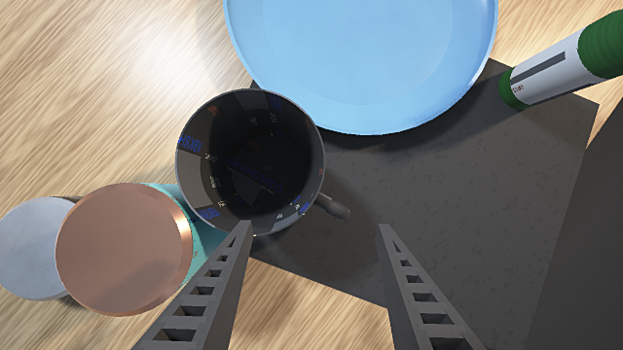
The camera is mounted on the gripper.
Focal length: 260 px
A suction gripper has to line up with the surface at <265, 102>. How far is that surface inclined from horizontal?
89 deg.

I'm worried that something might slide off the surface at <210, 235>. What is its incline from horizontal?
90 deg.

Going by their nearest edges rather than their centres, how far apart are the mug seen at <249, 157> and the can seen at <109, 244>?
0.4 cm.

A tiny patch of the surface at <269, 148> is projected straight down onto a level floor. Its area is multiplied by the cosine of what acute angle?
0 deg.

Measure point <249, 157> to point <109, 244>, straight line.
13.5 cm.

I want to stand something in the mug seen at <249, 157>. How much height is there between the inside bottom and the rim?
10.2 cm.

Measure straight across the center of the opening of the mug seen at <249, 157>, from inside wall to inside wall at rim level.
8.5 cm.

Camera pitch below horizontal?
85 deg.

